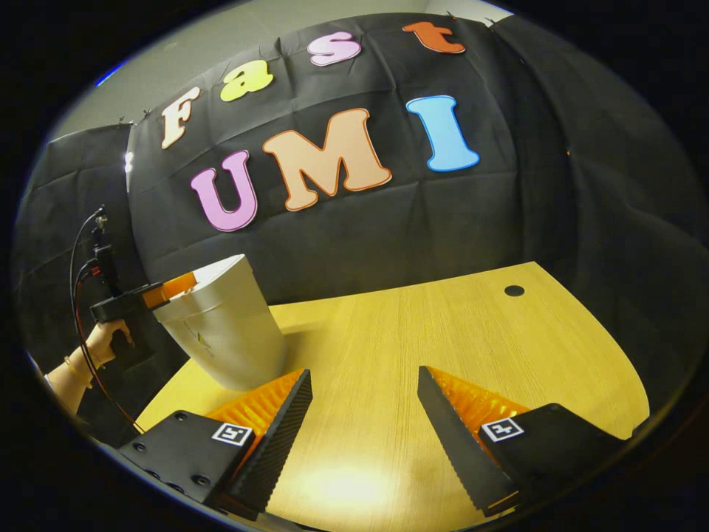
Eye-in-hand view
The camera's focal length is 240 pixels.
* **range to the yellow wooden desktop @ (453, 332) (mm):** 454
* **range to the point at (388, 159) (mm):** 617
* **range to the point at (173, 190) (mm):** 772
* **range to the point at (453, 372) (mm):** 350
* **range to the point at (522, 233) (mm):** 613
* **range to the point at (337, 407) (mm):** 344
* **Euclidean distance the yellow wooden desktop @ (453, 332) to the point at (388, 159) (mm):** 533
